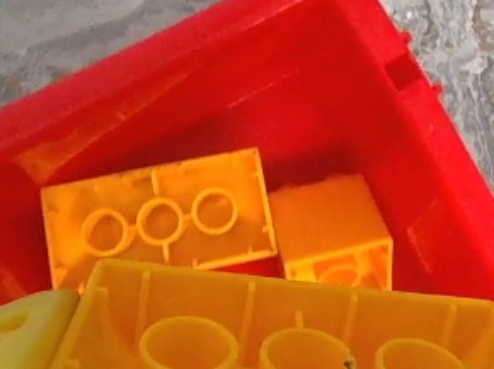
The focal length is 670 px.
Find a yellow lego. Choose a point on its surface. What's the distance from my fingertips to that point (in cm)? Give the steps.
Where the fingertips would meet: at (310, 338), depth ≈ 9.3 cm
Yellow lego: at (193, 213), depth ≈ 19.2 cm
Ahead = object depth - fingertip depth = 19.2 - 9.3 = 9.9 cm
Right of the fingertips ≈ -3.2 cm
Down from the fingertips ≈ 0.1 cm
Straight-line distance = √(ahead² + right² + down²) = √(9.9² + (-3.2)² + 0.1²) = 10.4 cm
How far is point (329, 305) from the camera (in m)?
0.082
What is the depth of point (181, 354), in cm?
7.7
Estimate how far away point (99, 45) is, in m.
0.226
